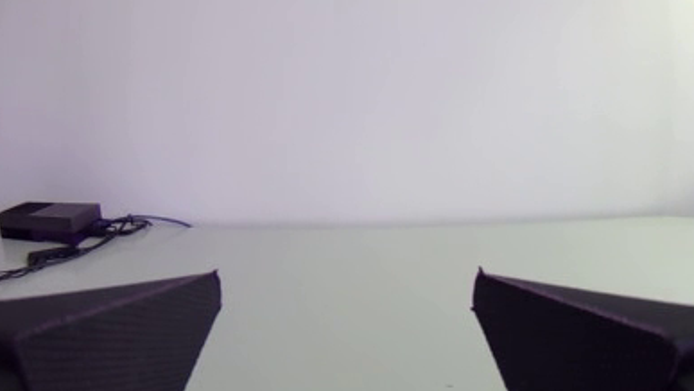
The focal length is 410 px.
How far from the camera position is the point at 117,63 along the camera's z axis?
73.0cm

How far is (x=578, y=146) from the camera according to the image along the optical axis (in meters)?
0.779

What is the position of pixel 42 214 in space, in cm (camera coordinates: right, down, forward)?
(-61.7, 4.6, 65.8)

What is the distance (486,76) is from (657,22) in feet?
1.682

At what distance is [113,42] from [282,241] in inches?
21.79

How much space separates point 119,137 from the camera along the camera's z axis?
76.8 cm

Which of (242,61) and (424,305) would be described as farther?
(242,61)

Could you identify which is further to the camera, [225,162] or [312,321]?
[225,162]

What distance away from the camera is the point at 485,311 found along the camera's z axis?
100 millimetres

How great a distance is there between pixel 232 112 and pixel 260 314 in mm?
438

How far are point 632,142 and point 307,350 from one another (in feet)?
2.783

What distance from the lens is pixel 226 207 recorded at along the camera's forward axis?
2.642 ft

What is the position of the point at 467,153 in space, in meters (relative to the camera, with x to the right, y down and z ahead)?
(0.238, -0.082, 0.782)

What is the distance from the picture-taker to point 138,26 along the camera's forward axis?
0.713 m

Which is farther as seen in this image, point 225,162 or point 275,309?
point 225,162

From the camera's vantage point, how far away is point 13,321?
0.044m

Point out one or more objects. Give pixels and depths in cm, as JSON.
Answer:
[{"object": "black box", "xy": [52, 221], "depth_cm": 64.2}]

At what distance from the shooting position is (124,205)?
0.803 m
